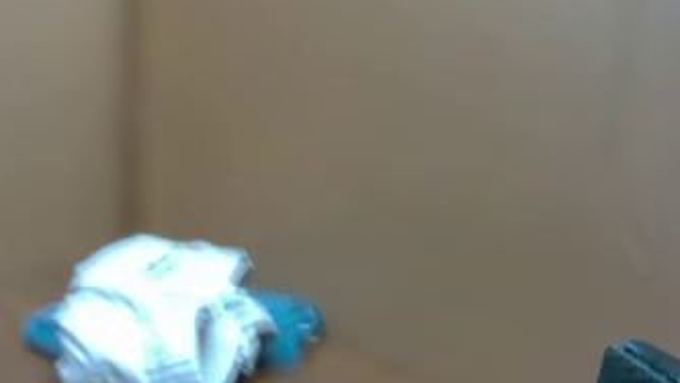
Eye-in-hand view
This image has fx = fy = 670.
point (193, 187) distance to camera	101.3 cm.
measured depth of point (29, 261)	103.1 cm.
nearer the camera, point (101, 144) or point (300, 89)	Point (300, 89).
